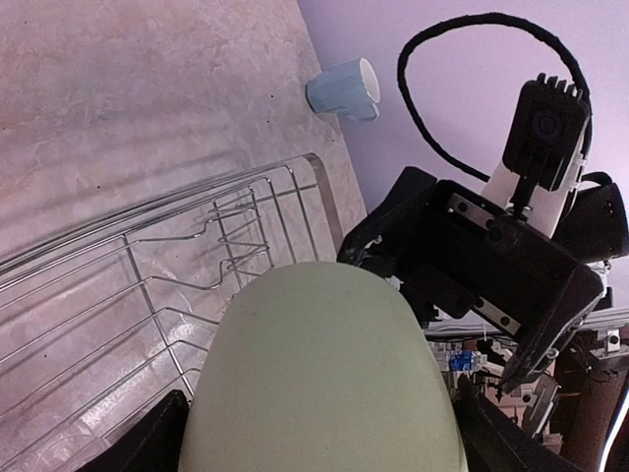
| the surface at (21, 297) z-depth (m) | 0.18 |
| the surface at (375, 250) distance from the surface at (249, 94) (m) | 0.33 |
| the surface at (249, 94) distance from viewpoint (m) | 0.44 |
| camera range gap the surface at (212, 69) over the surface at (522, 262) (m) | 0.21 |
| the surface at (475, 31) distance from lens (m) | 0.54 |
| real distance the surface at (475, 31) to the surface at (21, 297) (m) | 0.77 |
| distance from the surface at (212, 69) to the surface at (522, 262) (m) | 0.39 |
